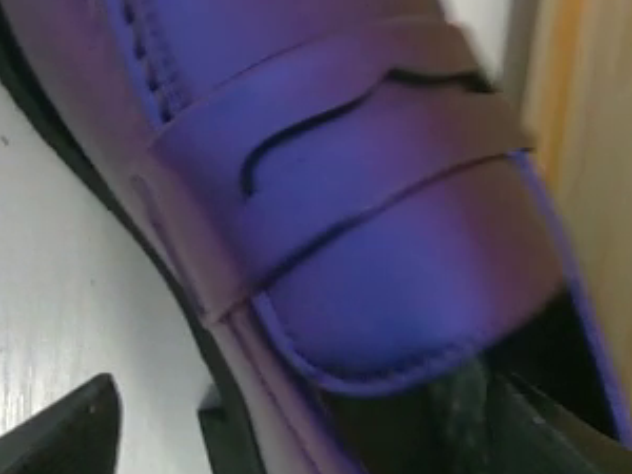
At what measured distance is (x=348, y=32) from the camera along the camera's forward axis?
13.6 cm

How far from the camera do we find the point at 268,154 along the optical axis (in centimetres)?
13.2

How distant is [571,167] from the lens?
24.7cm

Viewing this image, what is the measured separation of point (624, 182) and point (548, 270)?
0.106 m

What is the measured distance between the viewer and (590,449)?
0.336 ft

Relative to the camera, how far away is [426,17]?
146mm

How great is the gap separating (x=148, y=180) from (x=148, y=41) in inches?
0.88

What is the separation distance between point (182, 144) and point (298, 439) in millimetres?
53

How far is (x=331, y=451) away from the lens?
134 mm

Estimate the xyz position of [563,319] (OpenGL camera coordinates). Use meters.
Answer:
(0.047, -0.016, -0.157)

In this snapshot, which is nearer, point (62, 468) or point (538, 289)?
point (62, 468)

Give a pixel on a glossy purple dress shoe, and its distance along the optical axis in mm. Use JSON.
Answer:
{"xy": [317, 93], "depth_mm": 132}

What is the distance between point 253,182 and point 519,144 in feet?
0.164

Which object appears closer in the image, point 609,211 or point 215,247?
point 215,247

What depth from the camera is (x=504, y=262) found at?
0.442 ft

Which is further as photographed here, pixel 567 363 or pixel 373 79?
pixel 567 363

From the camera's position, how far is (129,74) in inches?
5.22

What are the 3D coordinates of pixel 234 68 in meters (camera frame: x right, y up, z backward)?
(-0.013, 0.026, -0.132)
